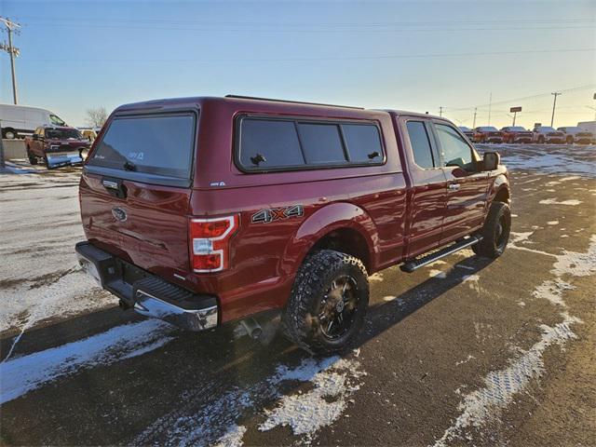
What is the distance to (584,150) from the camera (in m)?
30.2

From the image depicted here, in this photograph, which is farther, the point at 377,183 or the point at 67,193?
the point at 67,193

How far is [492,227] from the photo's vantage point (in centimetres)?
535

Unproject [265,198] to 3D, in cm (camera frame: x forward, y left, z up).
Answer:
(249, 21, 16)

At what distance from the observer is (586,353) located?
3158 mm

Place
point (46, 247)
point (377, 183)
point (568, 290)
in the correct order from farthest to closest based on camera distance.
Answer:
1. point (46, 247)
2. point (568, 290)
3. point (377, 183)

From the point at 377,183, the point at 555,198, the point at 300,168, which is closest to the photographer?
the point at 300,168

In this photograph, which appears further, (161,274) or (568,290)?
(568,290)

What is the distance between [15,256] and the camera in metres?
5.29

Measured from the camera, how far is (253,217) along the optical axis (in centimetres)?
241

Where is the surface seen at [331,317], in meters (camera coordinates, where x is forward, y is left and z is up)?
(3.08, -0.26, -0.75)

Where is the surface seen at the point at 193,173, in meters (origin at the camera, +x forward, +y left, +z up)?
(2.31, 0.63, 0.30)

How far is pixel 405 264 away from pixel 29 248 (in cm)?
535

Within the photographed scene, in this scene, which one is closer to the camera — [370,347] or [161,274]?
[161,274]

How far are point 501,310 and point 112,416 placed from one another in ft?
11.8

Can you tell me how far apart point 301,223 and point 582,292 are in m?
3.68

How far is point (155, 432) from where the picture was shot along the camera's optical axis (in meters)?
2.25

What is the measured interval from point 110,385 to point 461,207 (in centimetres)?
400

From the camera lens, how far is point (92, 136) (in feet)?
105

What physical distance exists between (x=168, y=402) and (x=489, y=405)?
2107 mm

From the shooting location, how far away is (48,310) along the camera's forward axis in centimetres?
373

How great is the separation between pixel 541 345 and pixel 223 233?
9.37 ft

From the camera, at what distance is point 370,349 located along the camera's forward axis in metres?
3.20
